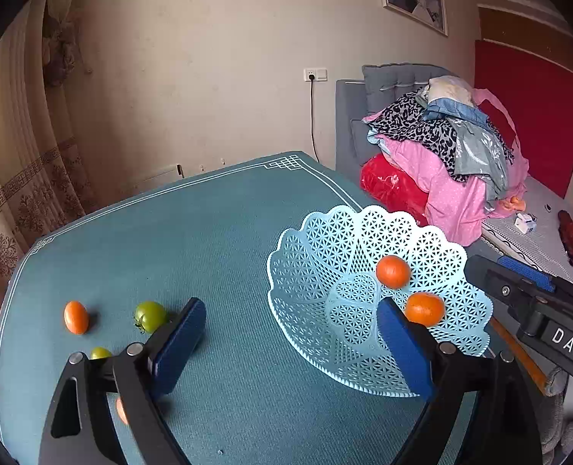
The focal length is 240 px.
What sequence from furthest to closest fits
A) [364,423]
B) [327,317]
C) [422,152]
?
[422,152], [327,317], [364,423]

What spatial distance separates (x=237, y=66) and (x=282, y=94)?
1.129 ft

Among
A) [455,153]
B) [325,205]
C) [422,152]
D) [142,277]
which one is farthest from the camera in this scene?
[422,152]

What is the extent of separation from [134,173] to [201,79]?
0.678 meters

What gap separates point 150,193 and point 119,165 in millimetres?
992

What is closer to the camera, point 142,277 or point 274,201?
point 142,277

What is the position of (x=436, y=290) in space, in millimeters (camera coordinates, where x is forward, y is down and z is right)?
(216, 63, 165)

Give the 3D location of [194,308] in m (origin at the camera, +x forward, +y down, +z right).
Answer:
(0.099, 0.035, -0.043)

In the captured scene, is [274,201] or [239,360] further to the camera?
[274,201]

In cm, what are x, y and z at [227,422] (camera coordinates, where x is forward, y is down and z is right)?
(14.3, 15.7, -5.0)

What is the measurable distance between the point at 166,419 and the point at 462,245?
4.021ft

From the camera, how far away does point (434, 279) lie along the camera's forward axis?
0.225 m

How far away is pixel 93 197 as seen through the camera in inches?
41.45

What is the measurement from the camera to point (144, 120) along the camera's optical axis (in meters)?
1.040

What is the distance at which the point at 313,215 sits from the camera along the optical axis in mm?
250

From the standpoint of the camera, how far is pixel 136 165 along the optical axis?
1.154 metres

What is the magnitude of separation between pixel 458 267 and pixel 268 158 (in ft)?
1.496

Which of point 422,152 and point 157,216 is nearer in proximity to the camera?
point 157,216

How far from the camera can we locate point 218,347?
200mm

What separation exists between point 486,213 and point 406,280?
104.9cm

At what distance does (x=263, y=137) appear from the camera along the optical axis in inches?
56.25

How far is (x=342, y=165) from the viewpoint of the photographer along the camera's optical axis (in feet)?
5.544

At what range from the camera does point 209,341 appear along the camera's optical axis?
205 mm
